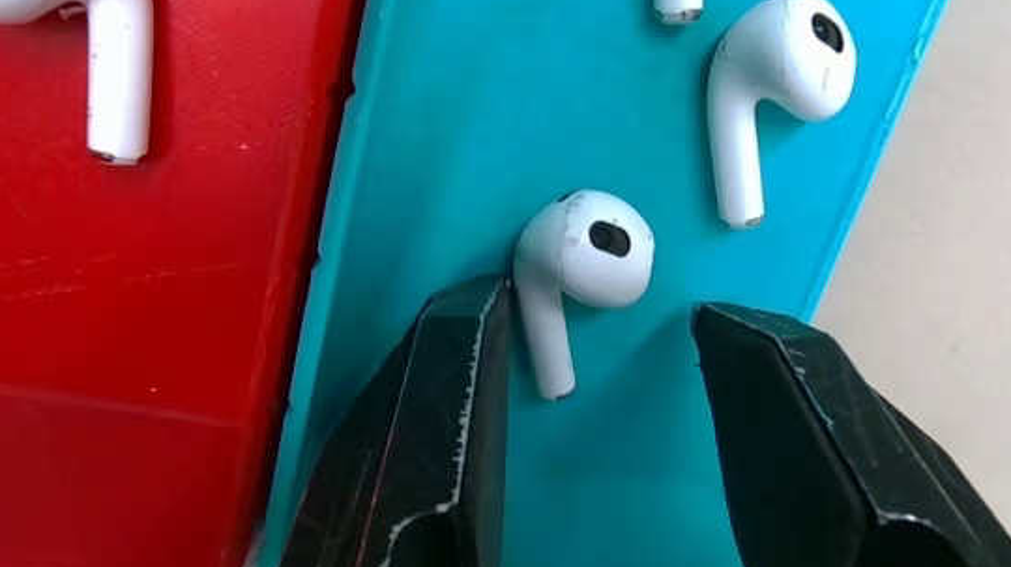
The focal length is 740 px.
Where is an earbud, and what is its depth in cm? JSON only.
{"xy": [575, 272], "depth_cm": 8.8}
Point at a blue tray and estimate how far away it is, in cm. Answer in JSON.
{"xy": [512, 53], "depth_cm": 8.6}
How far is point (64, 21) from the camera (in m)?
0.073
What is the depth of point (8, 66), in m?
0.074
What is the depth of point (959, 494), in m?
0.063
